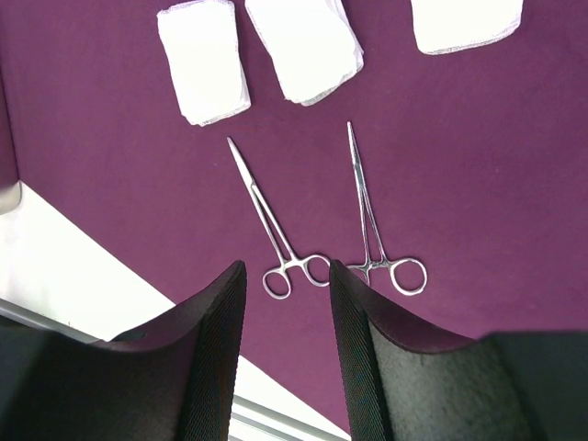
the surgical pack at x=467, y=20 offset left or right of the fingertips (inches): right 3.8
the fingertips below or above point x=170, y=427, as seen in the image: above
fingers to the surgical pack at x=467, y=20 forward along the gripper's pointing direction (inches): 4.7
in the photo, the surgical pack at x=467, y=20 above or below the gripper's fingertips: above
